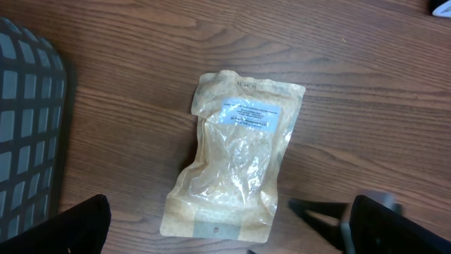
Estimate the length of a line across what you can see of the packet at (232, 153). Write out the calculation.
True size ≈ 22.3 cm
Opposite edges: (213, 237), (251, 77)
Size in pixels = √((251 - 213)² + (237 - 77)²) = 164 px
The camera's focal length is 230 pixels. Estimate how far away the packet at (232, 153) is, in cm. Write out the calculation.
Distance from the camera = focal length · true size / size in pixels = 230 · 22.3 / 164 = 31.3 cm
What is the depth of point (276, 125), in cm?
28.8
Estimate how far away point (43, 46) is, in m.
0.238
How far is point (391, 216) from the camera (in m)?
0.072
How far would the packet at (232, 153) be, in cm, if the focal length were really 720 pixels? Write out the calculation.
Distance from the camera = focal length · true size / size in pixels = 720 · 22.3 / 164 = 97.9 cm
